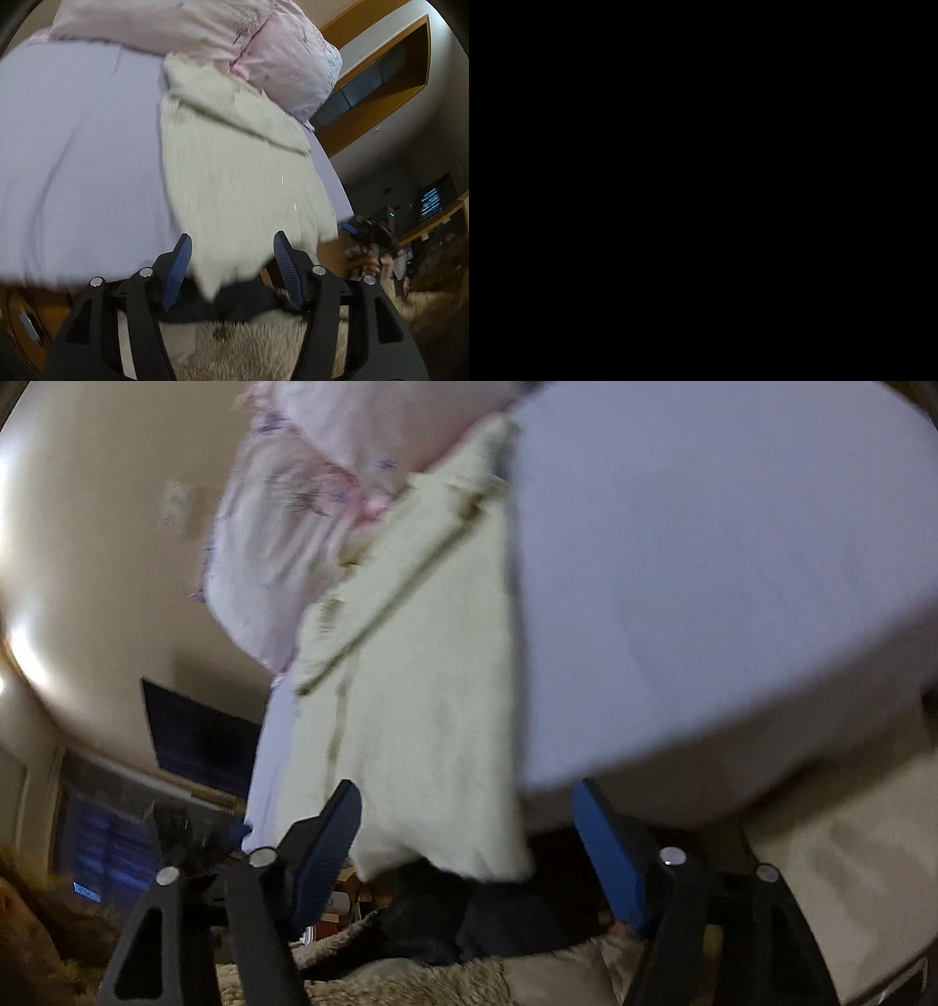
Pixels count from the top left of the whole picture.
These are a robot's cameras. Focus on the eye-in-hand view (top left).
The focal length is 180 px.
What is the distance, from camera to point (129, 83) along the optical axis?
0.210 metres

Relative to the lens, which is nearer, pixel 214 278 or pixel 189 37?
pixel 214 278

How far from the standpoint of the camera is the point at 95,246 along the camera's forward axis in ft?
0.374

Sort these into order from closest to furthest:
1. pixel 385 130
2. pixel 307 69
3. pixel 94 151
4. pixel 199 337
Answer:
pixel 94 151, pixel 199 337, pixel 307 69, pixel 385 130

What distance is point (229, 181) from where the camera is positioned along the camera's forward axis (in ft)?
0.803

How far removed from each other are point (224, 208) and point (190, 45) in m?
0.385

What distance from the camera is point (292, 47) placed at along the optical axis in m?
0.393

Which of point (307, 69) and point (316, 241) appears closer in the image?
point (316, 241)

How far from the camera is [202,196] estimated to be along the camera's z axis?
0.680ft

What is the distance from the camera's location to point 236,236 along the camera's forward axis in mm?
210

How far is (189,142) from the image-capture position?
0.768 feet

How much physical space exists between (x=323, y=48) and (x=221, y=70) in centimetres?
38.1

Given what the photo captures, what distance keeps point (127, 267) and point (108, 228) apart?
0.126ft

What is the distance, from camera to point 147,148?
0.192m

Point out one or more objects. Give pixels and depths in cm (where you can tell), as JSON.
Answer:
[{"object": "pillows", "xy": [264, 38], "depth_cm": 38.1}, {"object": "bed", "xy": [74, 132]}, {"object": "sweater", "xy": [235, 176], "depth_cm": 25.4}]

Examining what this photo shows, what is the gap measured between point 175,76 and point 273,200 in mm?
275

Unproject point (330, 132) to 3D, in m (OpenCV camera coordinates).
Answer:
(0.952, -0.569, 1.571)

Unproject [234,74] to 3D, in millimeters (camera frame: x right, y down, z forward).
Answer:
(-2, -334, 453)
